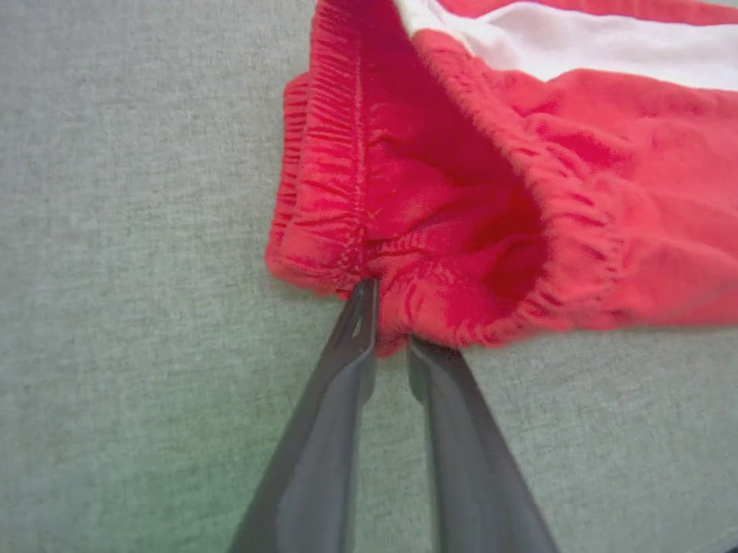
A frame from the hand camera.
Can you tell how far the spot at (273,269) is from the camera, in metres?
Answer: It's about 0.105 metres away.
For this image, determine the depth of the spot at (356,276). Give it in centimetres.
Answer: I'd estimate 11.2 centimetres.
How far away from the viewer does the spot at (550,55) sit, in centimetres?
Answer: Estimated at 14.4 centimetres.
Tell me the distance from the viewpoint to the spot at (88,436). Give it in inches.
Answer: Estimated at 3.6 inches.
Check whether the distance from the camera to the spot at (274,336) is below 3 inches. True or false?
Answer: false
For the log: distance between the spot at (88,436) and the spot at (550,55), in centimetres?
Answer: They're about 19.7 centimetres apart.
